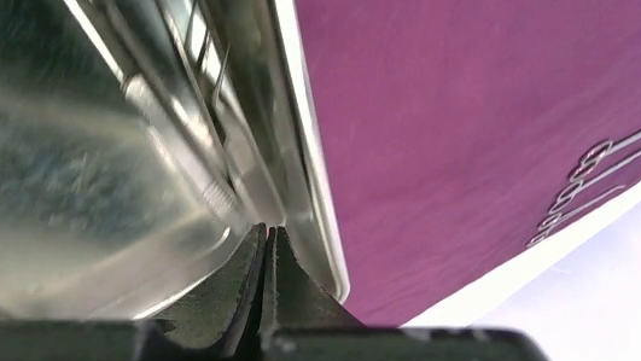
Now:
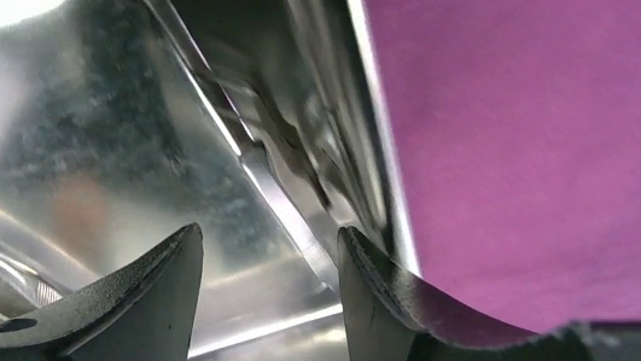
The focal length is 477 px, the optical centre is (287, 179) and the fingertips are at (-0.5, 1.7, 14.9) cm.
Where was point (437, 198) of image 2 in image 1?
[332, 117]
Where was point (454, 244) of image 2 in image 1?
[350, 167]
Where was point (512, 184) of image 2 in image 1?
[393, 95]
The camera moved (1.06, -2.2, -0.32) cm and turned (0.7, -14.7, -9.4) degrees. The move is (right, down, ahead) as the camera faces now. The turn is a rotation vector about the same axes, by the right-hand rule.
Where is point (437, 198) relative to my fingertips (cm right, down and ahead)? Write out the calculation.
Same point in image 1: (332, 117)
Lens distortion: small
With the camera's turn undone = (332, 117) rotated by (-0.7, 14.7, 9.4) degrees = (471, 138)
Parallax in y = 138 - 198 = -60 px
Pixels from centre = 138 - 179 = -41 px
Depth = (focal length * move down - pixels from centre * move ahead) / parallax = (477 * (-2.2) - (-41) * (-0.32)) / (-60) = (-1049.4 - 13.12) / (-60) = -1062.52 / (-60) = 17.7 cm
Right of the camera = (x - centre x) * depth / focal length = (437 - 287) * 17.7 / 477 = 5.6 cm
Down from the camera = (y - centre y) * depth / focal length = (198 - 179) * 17.7 / 477 = 0.7 cm
From the fingertips = (right, down, depth) - fingertips = (5.6, 0.7, 17.7) - (-0.5, 1.7, 14.9) = (6.1, -1.0, 2.8) cm
Between the fingers? no
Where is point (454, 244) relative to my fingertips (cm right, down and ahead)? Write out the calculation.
Same point in image 1: (350, 167)
Lens distortion: small
With the camera's turn undone = (350, 167) rotated by (-0.7, 14.7, 9.4) degrees = (482, 194)
Parallax in y = 194 - 244 = -50 px
Pixels from centre = 194 - 179 = 15 px
Depth = (focal length * move down - pixels from centre * move ahead) / parallax = (477 * (-2.2) - 15 * (-0.32)) / (-50) = (-1049.4 - (-4.8)) / (-50) = -1044.6 / (-50) = 20.9 cm
Right of the camera = (x - centre x) * depth / focal length = (454 - 287) * 20.9 / 477 = 7.3 cm
Down from the camera = (y - centre y) * depth / focal length = (244 - 179) * 20.9 / 477 = 2.8 cm
From the fingertips = (right, down, depth) - fingertips = (7.3, 2.8, 20.9) - (-0.5, 1.7, 14.9) = (7.8, 1.1, 6.0) cm
Between the fingers? no
